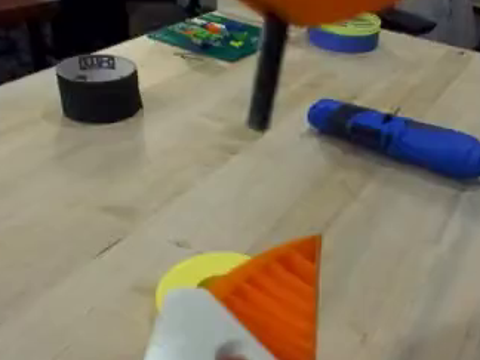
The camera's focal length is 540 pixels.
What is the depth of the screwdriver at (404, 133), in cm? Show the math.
Real span ≈ 4.6 cm
Edges: (396, 161), (409, 118)
Span in pixels = √((409 − 396)² + (161 − 118)²) = 45 px
Depth = focal length × real span ÷ span in pixels = 540 × 4.6 ÷ 45 = 55.2 cm
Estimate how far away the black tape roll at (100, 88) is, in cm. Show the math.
Real span ≈ 8.2 cm
Edges: (59, 93), (139, 83)
Span in pixels = √((139 − 59)² + (93 − 83)²) = 81 px
Depth = focal length × real span ÷ span in pixels = 540 × 8.2 ÷ 81 = 54.7 cm
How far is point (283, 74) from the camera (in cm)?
75.4
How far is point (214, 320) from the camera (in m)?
0.14
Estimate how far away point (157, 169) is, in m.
0.52
